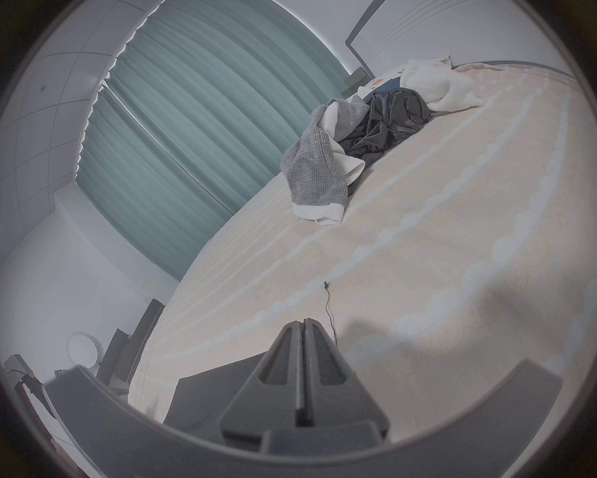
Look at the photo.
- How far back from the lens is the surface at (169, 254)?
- Its depth is about 1874 millimeters.
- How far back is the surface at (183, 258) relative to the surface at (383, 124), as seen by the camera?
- That's about 1711 millimeters.
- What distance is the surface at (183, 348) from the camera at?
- 275 millimeters from the camera.
